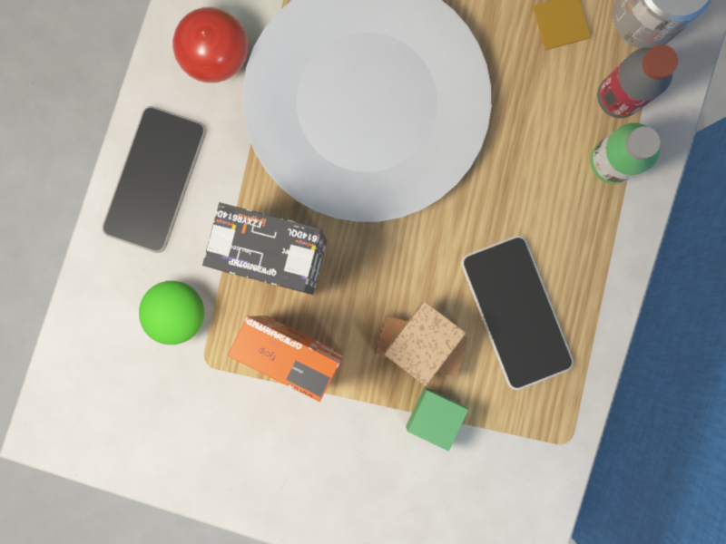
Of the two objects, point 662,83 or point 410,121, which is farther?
point 410,121

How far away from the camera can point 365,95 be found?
1.04 m

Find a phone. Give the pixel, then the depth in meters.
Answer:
(153,179), 1.031 meters

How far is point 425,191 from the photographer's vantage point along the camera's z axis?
102.0cm

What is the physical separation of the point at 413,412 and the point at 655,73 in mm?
414

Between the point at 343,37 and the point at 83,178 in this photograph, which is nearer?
the point at 343,37

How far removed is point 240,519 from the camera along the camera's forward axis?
1025 millimetres

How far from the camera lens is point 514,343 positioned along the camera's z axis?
3.359 feet

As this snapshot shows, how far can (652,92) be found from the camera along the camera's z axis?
93.3 centimetres

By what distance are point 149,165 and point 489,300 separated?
1.276 ft

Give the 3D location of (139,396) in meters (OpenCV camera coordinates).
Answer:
(-0.238, 0.133, 1.030)

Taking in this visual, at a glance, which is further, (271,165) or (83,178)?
(83,178)

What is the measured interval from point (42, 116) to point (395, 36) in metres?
0.96

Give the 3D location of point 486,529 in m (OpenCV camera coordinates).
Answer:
(0.131, 0.272, 1.025)

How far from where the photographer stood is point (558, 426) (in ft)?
3.38

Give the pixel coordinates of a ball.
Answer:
(171, 313)

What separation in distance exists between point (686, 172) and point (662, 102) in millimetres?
756

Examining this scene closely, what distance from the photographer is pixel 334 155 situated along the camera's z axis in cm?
103.6

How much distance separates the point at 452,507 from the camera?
1.02 m
